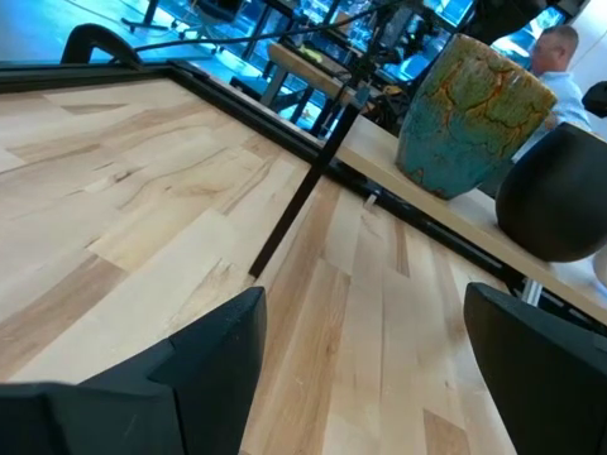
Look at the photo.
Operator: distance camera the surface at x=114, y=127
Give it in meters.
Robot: I'd estimate 0.490 m.
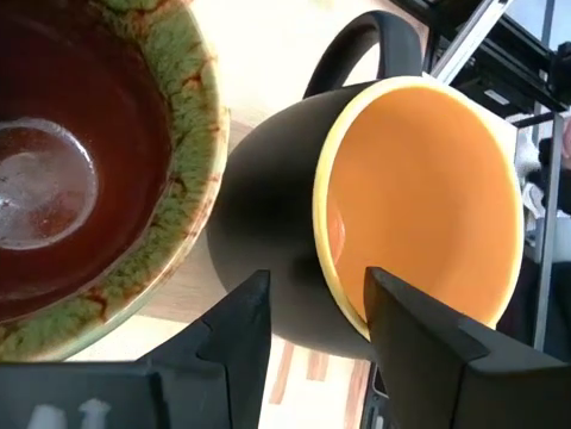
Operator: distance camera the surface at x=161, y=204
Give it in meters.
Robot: I'd estimate 0.092 m.
